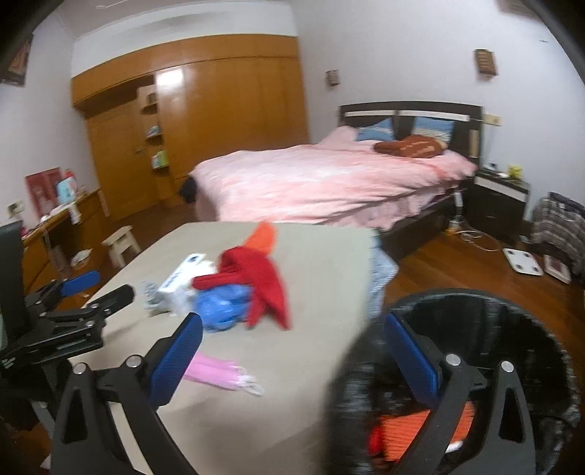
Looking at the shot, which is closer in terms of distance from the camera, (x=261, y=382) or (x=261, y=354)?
(x=261, y=382)

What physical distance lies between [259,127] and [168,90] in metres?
1.55

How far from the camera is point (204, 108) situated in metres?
2.56

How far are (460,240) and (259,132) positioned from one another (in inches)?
121.63

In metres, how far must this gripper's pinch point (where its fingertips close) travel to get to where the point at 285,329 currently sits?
0.17

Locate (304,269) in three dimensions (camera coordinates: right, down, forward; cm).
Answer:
(2.0, 3.5, 39.1)

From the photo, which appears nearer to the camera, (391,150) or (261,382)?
(261,382)

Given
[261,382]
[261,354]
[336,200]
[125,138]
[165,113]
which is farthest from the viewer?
[125,138]

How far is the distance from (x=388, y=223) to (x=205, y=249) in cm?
84.0

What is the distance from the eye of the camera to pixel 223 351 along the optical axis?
0.838ft

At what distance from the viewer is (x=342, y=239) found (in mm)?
468

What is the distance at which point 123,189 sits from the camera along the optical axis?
110.72 inches

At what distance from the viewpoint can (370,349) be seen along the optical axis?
0.20m

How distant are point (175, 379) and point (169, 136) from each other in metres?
3.35

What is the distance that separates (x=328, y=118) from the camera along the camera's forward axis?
9.832ft

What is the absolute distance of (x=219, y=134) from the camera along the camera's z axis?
9.356 ft

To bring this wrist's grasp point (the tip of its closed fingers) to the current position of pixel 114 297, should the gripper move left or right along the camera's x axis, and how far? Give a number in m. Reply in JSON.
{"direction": "left", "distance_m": 0.151}

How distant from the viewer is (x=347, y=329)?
0.27 m

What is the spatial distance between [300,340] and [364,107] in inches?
115.03

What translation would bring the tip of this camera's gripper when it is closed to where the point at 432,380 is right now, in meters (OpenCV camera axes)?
(0.048, 0.010, -0.072)

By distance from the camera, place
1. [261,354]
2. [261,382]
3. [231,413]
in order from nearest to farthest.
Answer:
[231,413], [261,382], [261,354]

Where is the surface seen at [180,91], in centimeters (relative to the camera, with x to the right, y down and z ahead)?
(-156.2, -220.1, 225.4)

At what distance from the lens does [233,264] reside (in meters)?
0.29

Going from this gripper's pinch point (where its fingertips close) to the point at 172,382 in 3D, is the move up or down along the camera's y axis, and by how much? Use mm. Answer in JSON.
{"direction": "down", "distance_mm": 18}

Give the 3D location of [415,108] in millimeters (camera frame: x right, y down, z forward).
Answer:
(1255, -1445, 1720)

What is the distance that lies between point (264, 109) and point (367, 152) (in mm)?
2297
